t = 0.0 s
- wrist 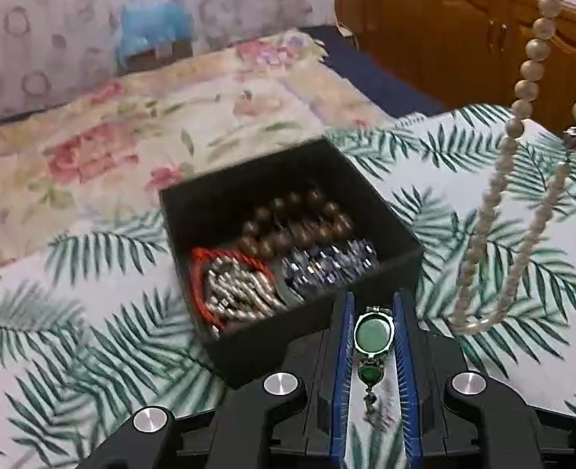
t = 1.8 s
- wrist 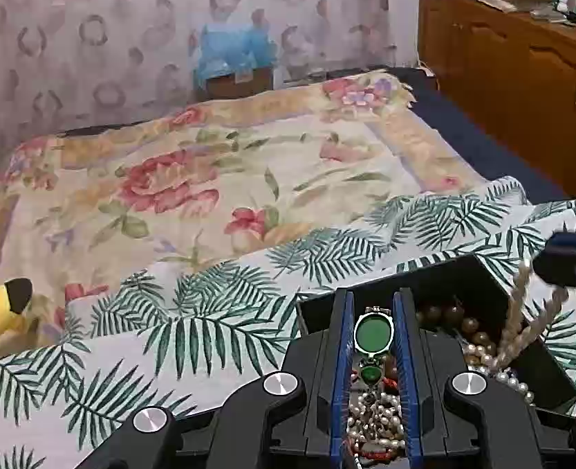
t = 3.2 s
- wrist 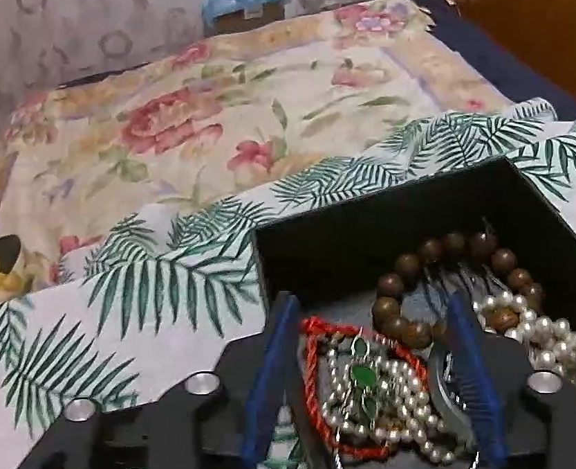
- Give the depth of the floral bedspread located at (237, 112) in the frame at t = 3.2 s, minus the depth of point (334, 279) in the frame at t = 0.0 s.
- 664 millimeters
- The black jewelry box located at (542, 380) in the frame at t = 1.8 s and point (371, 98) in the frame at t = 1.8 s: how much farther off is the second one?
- 1082 millimeters
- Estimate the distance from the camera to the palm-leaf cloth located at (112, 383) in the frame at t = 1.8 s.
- 292 millimeters
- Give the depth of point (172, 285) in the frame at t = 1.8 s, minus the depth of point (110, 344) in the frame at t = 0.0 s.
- 419 millimeters
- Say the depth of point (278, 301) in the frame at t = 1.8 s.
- 338 millimeters
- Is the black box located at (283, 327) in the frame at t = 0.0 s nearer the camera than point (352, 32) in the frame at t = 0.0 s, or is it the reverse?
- the black box located at (283, 327) in the frame at t = 0.0 s
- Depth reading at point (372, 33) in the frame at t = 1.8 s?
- 1930 millimeters
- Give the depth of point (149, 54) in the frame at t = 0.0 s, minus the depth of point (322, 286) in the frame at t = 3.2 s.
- 1491 millimeters
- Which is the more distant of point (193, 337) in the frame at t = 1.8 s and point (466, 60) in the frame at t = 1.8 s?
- point (466, 60) in the frame at t = 1.8 s
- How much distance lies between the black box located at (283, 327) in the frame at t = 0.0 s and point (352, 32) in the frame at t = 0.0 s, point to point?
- 2191 millimeters
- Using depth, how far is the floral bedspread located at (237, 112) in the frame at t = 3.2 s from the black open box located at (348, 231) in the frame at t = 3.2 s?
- 789 millimeters
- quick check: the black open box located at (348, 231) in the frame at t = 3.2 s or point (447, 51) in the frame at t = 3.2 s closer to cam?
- the black open box located at (348, 231) in the frame at t = 3.2 s
